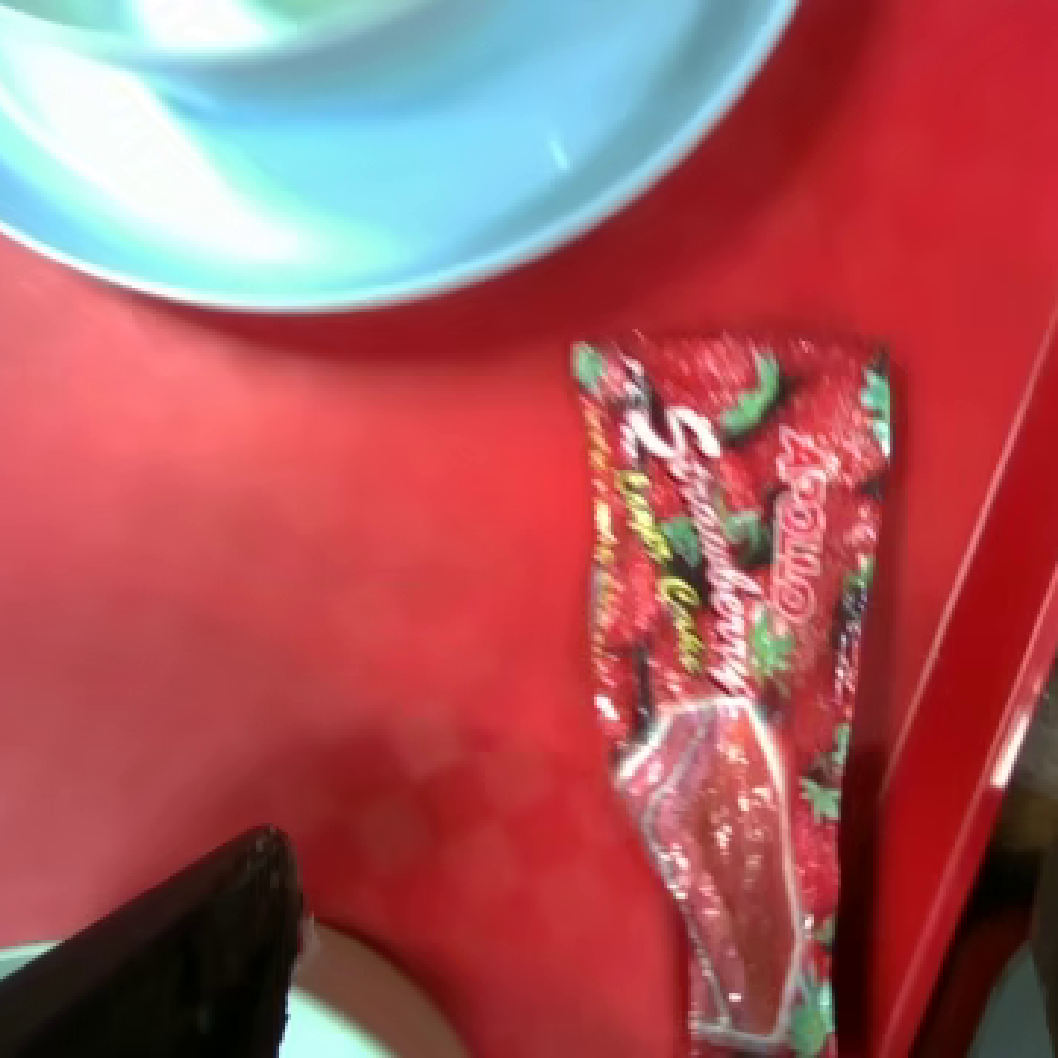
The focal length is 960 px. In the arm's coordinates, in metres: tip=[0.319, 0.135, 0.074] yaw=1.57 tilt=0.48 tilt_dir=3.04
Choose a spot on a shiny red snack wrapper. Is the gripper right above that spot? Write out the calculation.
Shiny red snack wrapper: pixel (727, 677)
Spot straight below the gripper: (643, 742)
Error right in the picture ~ 0.015 m
Error up in the picture ~ 0.011 m
Picture right, in the arm's axes = (cos(yaw), sin(yaw)) = (cos(1.57), sin(1.57)) = (0.001, 1.000)
Picture up, in the arm's axes = (-sin(yaw), cos(yaw)) = (-1.000, 0.001)
Move = error right * picture right + error up * picture up = 0.015 * (0.001, 1.000) + 0.011 * (-1.000, 0.001) = (-0.011, 0.015) m
Target = tip + move = (0.319, 0.135) + (-0.011, 0.015) = (0.308, 0.150) m
Length of the move = sqrt((-0.011)**2 + 0.015**2) = 0.019 m
Lined up (within 0.02 m)? 0.019 < 0.02, so yes
